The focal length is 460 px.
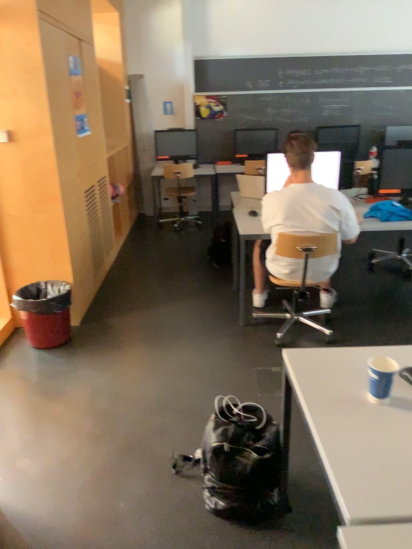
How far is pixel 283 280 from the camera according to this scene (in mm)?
2994

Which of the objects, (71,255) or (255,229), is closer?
(255,229)

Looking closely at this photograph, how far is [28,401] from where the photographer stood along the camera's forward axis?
2.55 m

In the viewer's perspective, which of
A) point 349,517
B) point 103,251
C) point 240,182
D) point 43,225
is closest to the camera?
point 349,517

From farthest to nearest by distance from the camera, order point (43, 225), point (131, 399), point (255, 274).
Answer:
point (255, 274), point (43, 225), point (131, 399)

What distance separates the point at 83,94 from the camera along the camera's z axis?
3738 mm

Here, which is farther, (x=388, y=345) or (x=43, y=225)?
(x=43, y=225)

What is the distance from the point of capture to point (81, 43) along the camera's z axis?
11.9 ft

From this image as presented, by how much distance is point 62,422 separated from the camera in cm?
237

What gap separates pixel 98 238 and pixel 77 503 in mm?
2713

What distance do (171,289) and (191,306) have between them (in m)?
0.41

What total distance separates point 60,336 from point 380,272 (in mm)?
2787

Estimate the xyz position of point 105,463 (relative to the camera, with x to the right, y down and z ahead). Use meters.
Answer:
(-0.46, 0.89, 2.09)

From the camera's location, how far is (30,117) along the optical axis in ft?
9.77

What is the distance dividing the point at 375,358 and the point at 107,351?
6.67 ft

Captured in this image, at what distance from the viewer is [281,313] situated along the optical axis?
3.38m

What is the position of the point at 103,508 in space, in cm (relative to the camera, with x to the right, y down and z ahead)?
(-41, 97, 186)

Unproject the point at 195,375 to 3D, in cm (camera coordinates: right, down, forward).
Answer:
(-6, 64, 275)

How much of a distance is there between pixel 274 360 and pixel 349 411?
1665mm

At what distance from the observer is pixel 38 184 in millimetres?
3111

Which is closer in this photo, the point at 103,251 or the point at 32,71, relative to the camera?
the point at 32,71

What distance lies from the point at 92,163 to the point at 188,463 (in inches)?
113

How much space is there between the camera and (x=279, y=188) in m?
2.94
